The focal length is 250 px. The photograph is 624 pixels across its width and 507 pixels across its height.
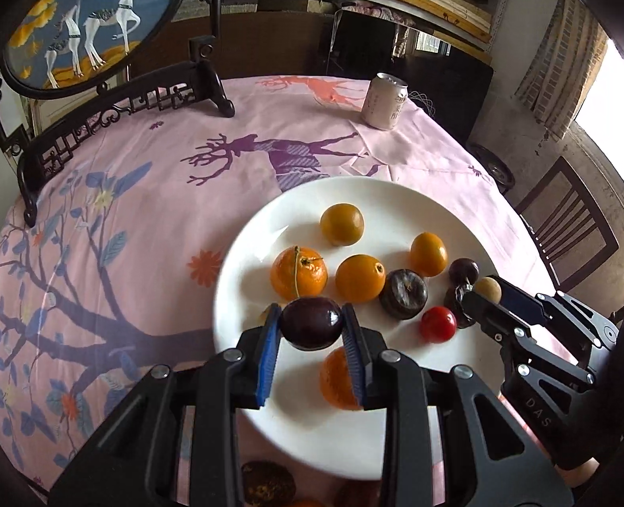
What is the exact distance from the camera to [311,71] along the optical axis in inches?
32.53

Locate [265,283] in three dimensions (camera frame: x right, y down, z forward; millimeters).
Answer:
(-35, 23, 179)

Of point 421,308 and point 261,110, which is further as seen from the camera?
point 261,110

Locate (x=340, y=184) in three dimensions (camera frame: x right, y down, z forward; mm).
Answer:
(27, -65, 222)

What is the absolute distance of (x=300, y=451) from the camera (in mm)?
106

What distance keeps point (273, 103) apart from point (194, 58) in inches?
6.46

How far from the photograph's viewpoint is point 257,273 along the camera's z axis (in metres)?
0.18

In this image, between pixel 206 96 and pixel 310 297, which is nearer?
pixel 310 297

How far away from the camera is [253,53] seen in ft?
2.33

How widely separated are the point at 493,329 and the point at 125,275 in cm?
28.2

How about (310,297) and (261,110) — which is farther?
(261,110)

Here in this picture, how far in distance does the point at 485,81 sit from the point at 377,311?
4.910ft

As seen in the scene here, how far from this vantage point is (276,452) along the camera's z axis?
4.99 inches

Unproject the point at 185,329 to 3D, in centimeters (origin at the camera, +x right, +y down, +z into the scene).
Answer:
(-9.5, 5.8, 16.0)

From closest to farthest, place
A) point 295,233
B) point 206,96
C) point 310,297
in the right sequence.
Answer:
point 310,297 → point 295,233 → point 206,96

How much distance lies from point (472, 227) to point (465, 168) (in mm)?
128

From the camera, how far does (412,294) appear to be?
17.7 cm

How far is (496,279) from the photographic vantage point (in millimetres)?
138

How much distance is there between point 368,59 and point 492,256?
2573 millimetres

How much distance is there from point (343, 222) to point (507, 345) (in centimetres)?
14.9

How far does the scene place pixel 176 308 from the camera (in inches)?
6.55

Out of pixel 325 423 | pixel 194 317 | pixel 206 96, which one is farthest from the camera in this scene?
pixel 206 96

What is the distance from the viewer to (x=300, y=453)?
0.10m
